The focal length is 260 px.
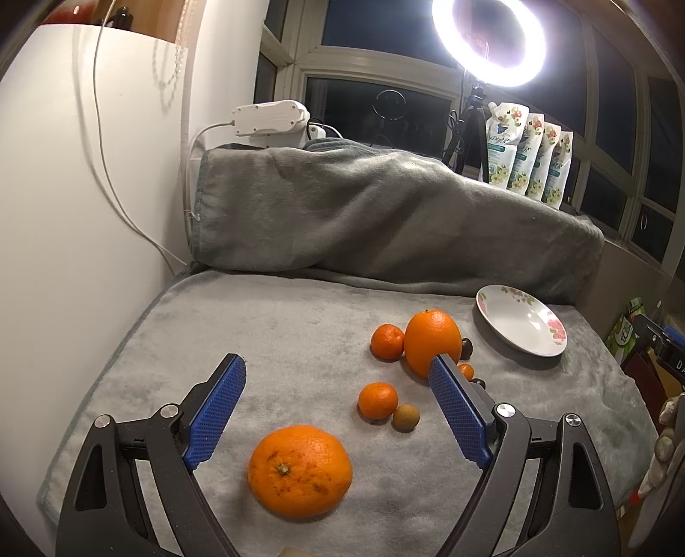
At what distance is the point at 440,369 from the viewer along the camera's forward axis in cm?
10.1

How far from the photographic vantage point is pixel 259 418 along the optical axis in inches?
8.14

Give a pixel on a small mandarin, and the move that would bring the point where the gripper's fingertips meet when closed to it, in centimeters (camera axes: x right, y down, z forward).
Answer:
(377,400), offset (3.6, 6.7, 8.3)

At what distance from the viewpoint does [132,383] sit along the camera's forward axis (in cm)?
20.0

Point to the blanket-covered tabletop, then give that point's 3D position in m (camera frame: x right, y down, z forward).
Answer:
[278, 325], at (-0.073, 0.050, 0.319)

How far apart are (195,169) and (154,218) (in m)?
0.103

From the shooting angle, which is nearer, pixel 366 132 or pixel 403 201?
pixel 403 201

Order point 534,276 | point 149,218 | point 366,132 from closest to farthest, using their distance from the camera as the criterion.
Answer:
point 149,218 → point 534,276 → point 366,132

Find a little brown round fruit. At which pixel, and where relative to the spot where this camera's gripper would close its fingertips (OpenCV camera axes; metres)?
(406,417), offset (0.061, 0.081, 0.075)

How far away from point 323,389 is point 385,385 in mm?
62

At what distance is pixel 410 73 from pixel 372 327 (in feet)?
3.452

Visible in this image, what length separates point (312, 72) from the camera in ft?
2.655

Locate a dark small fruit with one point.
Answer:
(466, 348)

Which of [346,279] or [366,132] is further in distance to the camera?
[366,132]

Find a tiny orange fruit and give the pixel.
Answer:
(466, 370)

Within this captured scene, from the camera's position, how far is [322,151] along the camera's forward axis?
1.079ft

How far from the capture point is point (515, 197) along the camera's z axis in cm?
34.7

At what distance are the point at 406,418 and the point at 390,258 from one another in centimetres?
26.2

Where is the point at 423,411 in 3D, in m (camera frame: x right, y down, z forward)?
(0.086, 0.126, 0.229)

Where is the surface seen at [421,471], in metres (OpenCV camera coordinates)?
(0.071, 0.156, 0.172)

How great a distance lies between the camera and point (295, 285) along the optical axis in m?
0.396

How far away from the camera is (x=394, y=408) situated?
0.216 m
